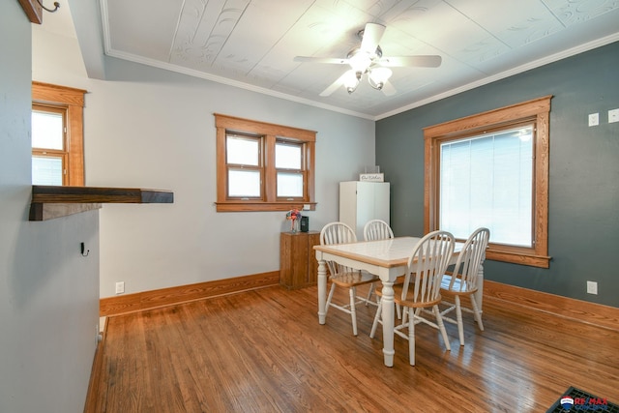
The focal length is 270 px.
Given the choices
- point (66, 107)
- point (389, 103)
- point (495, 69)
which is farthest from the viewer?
point (389, 103)

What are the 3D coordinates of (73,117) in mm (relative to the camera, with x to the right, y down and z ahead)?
(-2245, -848, 2547)

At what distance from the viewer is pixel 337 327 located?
2527 mm

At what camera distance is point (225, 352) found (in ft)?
6.92

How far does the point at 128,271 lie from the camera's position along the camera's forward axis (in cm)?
282

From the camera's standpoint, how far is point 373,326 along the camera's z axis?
2.31 m

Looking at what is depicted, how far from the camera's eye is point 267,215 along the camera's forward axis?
377 centimetres

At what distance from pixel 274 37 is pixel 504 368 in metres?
3.31

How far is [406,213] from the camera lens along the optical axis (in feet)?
14.5

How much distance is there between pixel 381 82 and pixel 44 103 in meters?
3.07

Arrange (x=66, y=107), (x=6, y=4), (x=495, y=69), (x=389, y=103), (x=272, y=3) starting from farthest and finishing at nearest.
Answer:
(x=389, y=103), (x=495, y=69), (x=66, y=107), (x=272, y=3), (x=6, y=4)

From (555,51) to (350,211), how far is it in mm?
2931

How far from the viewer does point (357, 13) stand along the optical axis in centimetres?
219

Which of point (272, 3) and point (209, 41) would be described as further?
point (209, 41)

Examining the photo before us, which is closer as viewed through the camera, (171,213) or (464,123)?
(171,213)

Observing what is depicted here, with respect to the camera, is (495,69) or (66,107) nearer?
(66,107)

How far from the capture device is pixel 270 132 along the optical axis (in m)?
3.76

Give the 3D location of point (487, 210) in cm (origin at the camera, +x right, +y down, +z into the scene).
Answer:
(235, 5, 352)

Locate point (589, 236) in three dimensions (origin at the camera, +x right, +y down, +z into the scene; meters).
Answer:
(2.80, 0.30, 2.67)

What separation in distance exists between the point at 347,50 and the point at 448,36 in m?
0.95

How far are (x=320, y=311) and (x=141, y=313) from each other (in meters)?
1.89

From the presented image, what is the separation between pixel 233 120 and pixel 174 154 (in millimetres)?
853

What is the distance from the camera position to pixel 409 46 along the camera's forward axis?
8.82ft
